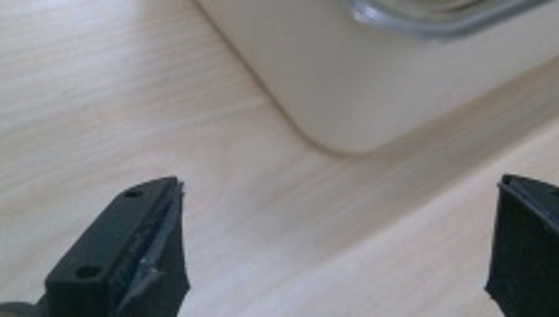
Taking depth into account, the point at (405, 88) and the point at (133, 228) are 13.3 cm apart.
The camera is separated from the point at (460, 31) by 17.0 cm.
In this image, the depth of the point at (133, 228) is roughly 8.2 cm.
